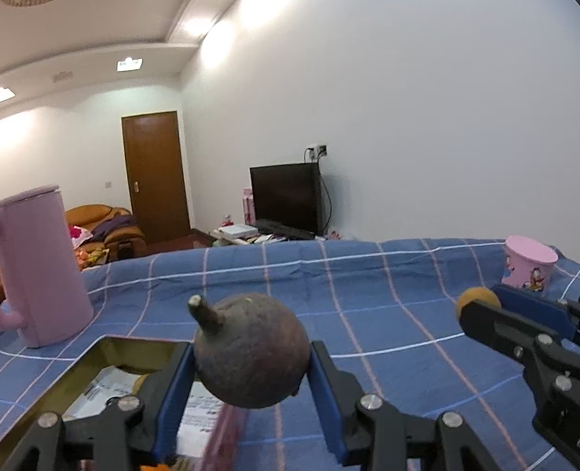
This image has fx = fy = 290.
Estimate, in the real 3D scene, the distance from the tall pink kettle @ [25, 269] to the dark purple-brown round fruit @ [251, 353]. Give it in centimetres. approximately 35.3 cm
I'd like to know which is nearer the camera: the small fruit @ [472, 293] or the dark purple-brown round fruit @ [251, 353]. the dark purple-brown round fruit
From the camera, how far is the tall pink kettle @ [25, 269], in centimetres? approximately 24.1 cm
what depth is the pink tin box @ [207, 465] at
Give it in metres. approximately 0.107 m
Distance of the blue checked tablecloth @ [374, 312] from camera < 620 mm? yes
